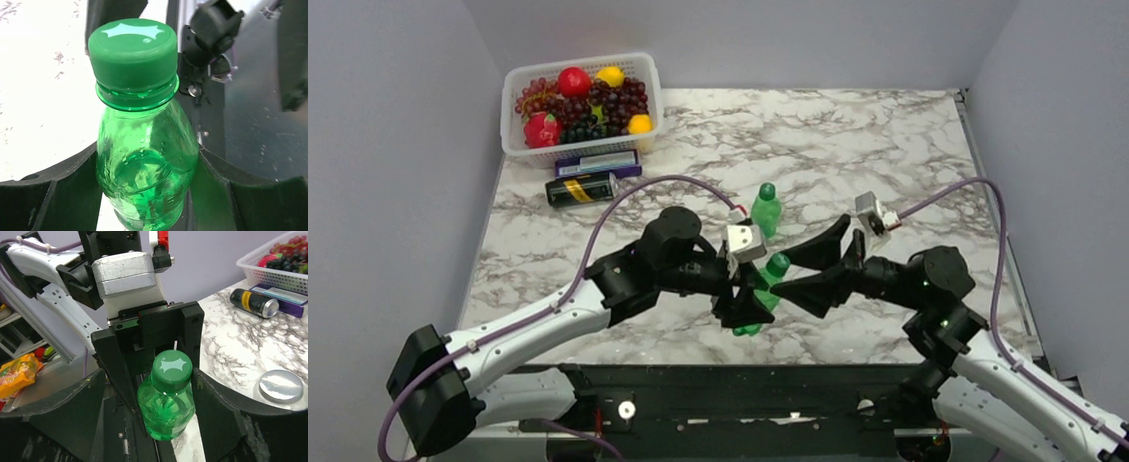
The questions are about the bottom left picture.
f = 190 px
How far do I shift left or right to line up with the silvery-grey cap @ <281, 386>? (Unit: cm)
18 cm right
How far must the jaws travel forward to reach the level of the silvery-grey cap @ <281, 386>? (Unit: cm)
approximately 4 cm
